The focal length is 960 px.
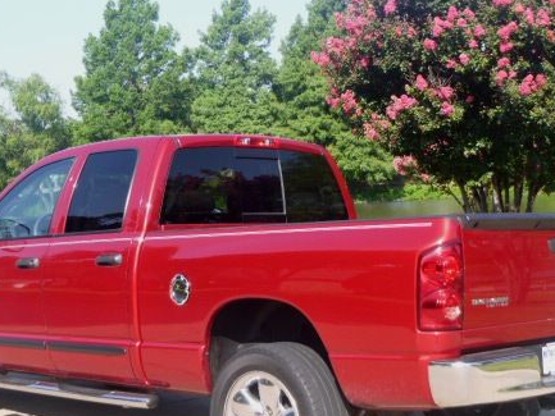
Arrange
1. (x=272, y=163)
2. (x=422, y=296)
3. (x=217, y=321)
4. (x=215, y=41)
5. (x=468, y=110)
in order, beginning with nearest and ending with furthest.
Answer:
1. (x=422, y=296)
2. (x=217, y=321)
3. (x=272, y=163)
4. (x=468, y=110)
5. (x=215, y=41)

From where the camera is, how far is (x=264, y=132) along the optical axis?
58.0m

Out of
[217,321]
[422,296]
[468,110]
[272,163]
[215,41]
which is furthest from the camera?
[215,41]

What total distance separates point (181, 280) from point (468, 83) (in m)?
10.00

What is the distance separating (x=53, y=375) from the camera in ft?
20.9

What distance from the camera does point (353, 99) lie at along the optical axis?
1538 centimetres

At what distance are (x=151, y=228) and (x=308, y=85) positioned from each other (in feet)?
163

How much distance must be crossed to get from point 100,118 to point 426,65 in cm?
5213

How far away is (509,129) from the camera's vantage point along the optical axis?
47.1ft

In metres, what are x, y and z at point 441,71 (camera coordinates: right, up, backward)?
(2.48, 2.08, -14.51)

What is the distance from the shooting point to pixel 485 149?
14843 millimetres

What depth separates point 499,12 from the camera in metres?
14.1

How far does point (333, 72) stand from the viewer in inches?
617

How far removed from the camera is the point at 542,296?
4.71 m

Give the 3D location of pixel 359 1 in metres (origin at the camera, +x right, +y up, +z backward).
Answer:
(1.30, 3.28, -15.22)

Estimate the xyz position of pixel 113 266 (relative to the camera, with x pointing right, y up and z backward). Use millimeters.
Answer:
(-976, -350, -5689)

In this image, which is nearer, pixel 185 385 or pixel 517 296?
pixel 517 296

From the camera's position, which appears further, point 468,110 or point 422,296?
point 468,110

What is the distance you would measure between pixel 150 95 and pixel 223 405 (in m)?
61.2

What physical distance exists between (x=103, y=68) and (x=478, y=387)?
64.8m

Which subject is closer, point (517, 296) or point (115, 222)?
point (517, 296)

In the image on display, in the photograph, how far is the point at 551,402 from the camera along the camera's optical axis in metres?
5.38

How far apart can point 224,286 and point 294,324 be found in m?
0.53
